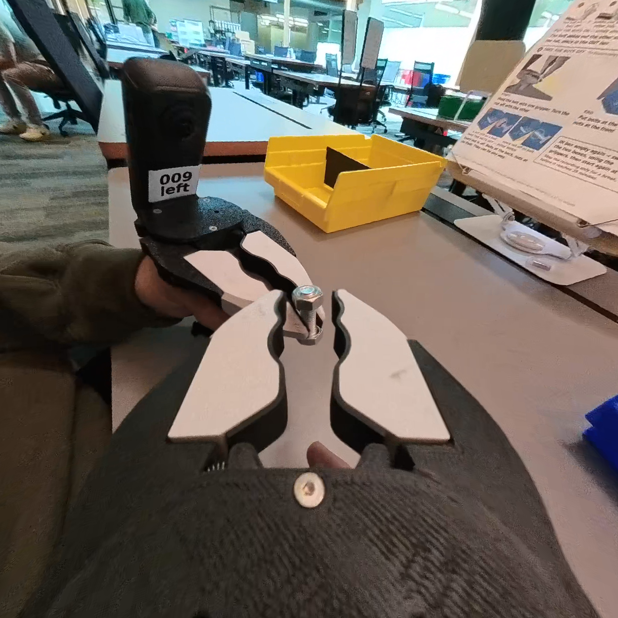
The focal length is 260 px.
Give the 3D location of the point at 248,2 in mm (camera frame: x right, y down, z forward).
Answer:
(-1135, -5734, 4849)

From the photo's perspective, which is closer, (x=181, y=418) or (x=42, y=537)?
(x=181, y=418)

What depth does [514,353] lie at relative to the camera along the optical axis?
294mm

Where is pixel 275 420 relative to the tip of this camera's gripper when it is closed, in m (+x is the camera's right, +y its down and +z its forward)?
(-0.009, 0.039, -0.072)

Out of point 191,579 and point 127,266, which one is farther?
point 127,266

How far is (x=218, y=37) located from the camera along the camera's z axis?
4789 millimetres

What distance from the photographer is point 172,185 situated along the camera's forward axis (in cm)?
18.9

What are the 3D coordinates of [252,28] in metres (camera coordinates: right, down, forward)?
(-1.085, -5.365, 4.953)

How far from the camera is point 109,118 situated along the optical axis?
0.700m

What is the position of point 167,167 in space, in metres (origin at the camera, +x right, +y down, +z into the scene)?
(-0.095, -0.095, 0.174)

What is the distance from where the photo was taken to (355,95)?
113.16 inches

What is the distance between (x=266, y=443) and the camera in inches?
2.94

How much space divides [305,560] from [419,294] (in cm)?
35.3

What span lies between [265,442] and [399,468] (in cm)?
3.6

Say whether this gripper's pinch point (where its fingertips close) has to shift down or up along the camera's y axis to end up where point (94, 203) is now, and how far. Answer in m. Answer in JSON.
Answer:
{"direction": "up", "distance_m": 0.777}

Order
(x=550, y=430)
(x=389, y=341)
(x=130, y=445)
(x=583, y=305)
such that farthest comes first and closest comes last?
(x=583, y=305)
(x=550, y=430)
(x=389, y=341)
(x=130, y=445)

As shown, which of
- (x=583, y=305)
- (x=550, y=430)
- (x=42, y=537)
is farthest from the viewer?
(x=583, y=305)

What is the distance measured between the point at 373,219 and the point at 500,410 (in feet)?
1.221

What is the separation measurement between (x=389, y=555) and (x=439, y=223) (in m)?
0.597

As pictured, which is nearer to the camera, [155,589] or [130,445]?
[155,589]

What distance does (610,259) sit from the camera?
1.537 m

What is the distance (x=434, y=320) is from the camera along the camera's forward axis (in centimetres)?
32.1

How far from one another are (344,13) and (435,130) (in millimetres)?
1229

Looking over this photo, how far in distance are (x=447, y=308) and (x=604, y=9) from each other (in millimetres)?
460

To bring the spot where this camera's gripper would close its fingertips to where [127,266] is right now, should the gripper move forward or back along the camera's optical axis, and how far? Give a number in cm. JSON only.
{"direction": "forward", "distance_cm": 5.9}

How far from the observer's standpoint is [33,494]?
0.481ft

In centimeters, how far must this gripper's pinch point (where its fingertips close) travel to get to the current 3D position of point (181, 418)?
9.2
